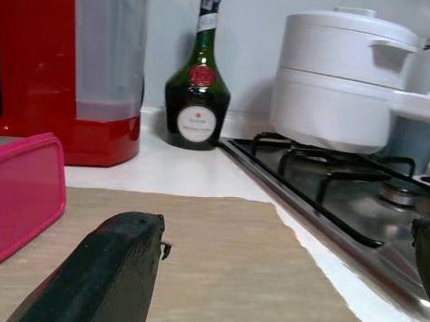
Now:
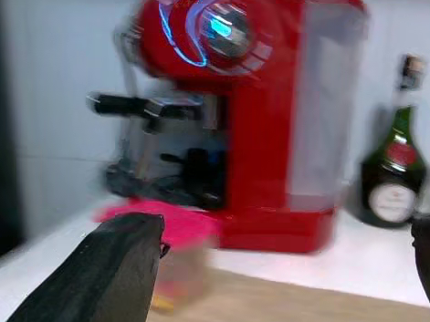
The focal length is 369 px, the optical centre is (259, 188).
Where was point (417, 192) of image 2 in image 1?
[220, 117]
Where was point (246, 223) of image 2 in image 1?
[28, 133]
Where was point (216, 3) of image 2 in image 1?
out of view
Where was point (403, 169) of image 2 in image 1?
[205, 90]
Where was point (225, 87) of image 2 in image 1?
out of view
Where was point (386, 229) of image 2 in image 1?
[194, 150]
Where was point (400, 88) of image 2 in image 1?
[201, 11]
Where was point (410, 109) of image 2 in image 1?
[210, 32]
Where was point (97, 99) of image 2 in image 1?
out of view
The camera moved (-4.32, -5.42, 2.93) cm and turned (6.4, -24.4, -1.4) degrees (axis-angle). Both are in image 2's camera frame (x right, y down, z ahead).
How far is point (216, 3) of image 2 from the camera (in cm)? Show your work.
Match in image 1: out of view, so can't triangulate
Depth ≈ 34.7 cm
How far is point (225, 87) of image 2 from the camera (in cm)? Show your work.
Match in image 1: out of view, so can't triangulate
Depth ≈ 38.8 cm
